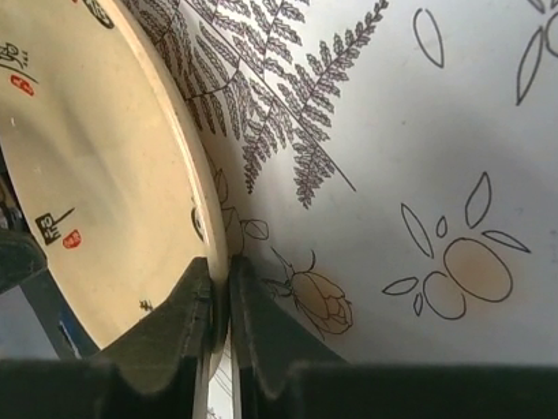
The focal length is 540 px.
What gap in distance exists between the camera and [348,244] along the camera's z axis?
0.119m

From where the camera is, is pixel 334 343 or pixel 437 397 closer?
pixel 437 397

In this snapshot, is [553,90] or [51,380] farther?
[553,90]

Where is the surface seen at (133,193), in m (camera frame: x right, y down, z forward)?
(-0.052, -0.006, 0.186)

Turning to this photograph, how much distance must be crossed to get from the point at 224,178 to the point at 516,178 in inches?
3.03

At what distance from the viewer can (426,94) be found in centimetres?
9.3

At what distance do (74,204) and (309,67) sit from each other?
5.74 inches

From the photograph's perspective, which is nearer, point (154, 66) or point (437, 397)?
point (437, 397)

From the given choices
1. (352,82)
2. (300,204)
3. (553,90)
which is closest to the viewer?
(553,90)

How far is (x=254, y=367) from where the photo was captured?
2.94 inches

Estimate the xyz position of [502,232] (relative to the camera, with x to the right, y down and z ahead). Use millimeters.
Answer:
(37, 4, 92)

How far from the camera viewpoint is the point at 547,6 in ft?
0.249

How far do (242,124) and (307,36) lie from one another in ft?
0.103

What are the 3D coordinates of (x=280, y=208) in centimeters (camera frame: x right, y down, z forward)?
(0.0, 0.0, 13.2)

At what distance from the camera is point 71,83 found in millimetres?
185

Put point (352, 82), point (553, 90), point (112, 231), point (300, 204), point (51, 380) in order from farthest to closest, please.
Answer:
1. point (112, 231)
2. point (300, 204)
3. point (352, 82)
4. point (553, 90)
5. point (51, 380)

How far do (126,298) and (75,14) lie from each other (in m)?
0.109

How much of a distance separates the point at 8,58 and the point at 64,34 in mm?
37

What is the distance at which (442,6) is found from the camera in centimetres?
8.6

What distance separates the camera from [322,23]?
0.340ft

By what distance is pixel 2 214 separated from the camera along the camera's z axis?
334 mm

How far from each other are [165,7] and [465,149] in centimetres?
8.7

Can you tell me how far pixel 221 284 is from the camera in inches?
5.16
